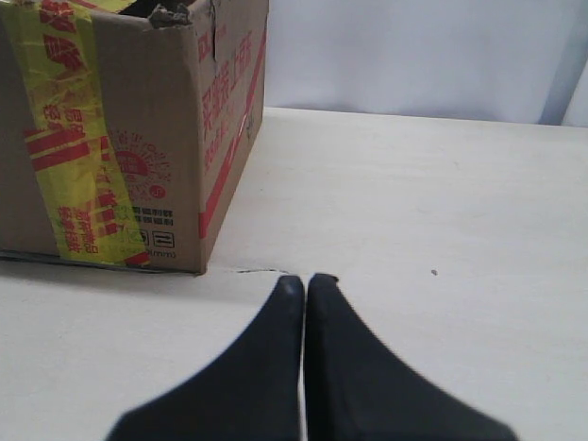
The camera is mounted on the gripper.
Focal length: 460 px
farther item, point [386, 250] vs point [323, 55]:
point [323, 55]
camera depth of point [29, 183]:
34.8 cm
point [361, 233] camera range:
44.8 cm
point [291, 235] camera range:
44.2 cm
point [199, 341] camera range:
34.1 cm
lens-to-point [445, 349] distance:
34.4 cm
